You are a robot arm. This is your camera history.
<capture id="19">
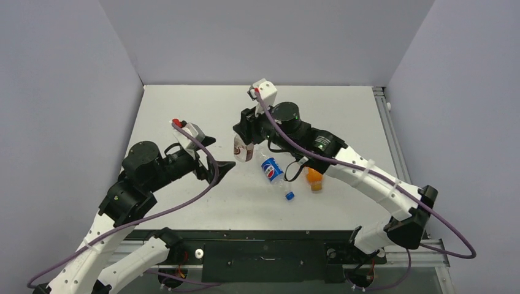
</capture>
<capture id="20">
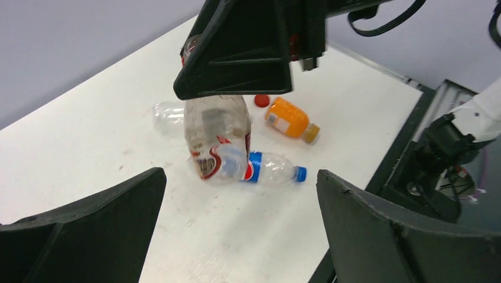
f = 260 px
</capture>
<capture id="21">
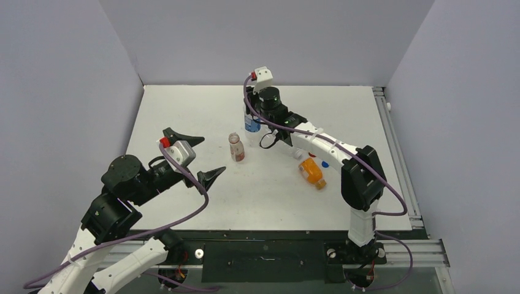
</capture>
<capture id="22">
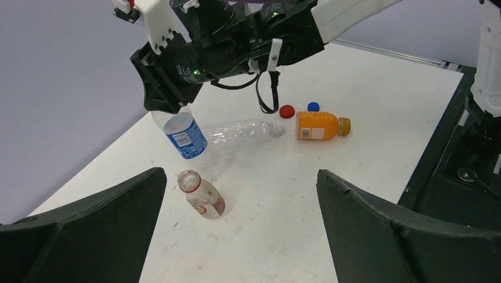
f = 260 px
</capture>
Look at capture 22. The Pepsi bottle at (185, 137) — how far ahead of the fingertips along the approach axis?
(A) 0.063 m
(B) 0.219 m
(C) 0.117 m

(B) 0.219 m

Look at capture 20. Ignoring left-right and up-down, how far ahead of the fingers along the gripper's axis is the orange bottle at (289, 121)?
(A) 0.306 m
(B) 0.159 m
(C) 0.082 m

(A) 0.306 m

